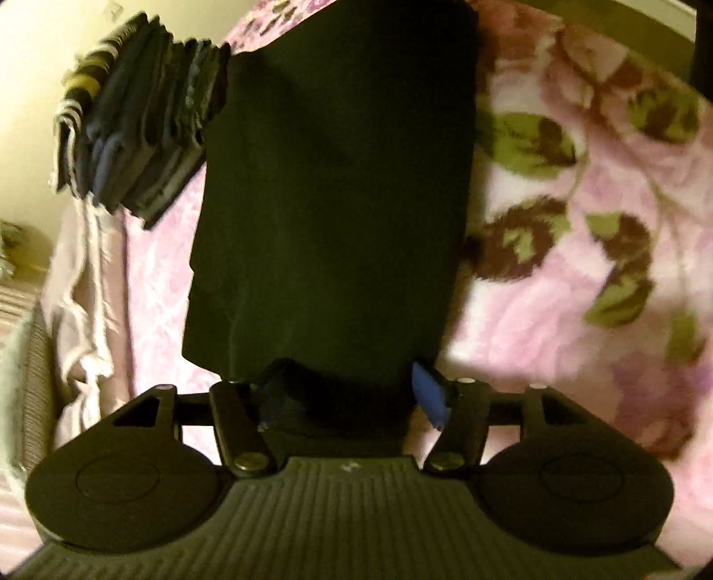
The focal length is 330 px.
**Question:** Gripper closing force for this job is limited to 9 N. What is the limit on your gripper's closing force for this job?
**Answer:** The closing force is limited to 9 N.

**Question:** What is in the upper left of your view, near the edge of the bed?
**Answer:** It is a row of dark folded clothes.

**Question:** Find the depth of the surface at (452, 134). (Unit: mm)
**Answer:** 180 millimetres

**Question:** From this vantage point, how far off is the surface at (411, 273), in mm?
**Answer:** 172 millimetres

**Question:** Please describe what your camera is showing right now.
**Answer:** My gripper is over a black piece of folded cloth on a pink floral bedspread, with a row of dark folded clothes at the upper left and what look like cushions at the left edge.

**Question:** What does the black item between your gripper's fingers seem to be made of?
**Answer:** It seems to be made of soft fabric.

